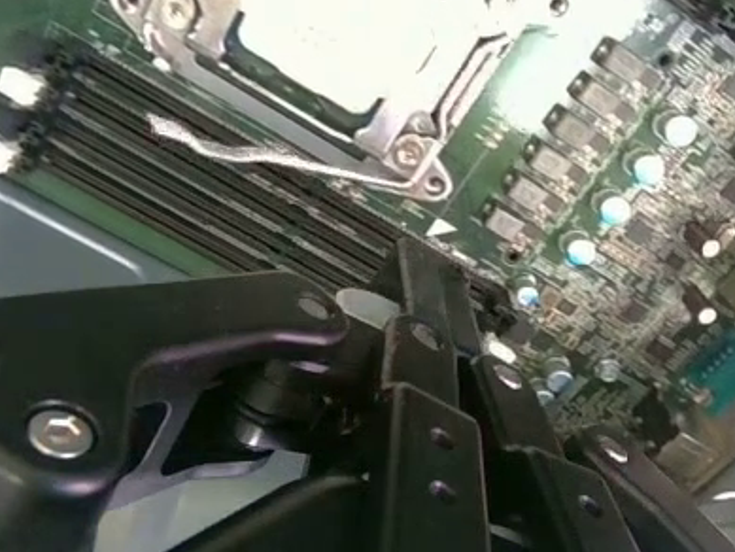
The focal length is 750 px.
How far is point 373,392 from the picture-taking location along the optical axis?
106 mm

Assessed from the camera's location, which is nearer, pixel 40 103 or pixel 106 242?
pixel 40 103

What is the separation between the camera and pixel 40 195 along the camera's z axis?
0.22 m

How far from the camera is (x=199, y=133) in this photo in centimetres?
21.1

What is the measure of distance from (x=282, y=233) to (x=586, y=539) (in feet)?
0.51

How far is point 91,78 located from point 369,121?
2.97 inches

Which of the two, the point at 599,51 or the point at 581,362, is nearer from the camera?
the point at 599,51

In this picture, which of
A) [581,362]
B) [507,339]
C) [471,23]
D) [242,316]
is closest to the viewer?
[242,316]

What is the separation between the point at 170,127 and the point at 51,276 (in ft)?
0.19

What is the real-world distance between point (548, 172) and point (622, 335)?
0.06m

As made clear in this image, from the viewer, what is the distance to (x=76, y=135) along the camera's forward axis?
21.0 cm

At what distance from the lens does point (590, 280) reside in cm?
23.1

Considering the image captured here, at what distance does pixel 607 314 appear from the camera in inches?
9.29

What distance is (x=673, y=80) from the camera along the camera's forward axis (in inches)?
8.06

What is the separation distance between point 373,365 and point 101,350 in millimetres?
45

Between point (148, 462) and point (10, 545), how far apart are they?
2.9 centimetres

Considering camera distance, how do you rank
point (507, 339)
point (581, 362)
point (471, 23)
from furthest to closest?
1. point (581, 362)
2. point (507, 339)
3. point (471, 23)

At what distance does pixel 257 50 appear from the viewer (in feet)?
0.65

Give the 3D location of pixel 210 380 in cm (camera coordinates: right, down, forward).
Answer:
(-2.0, 1.4, 9.7)

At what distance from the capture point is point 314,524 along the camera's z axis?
7.8 centimetres

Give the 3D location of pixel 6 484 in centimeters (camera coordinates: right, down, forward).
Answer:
(-3.1, 1.8, 6.3)

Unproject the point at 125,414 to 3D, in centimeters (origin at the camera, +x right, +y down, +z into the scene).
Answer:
(-2.4, 1.4, 7.5)

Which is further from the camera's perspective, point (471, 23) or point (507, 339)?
point (507, 339)
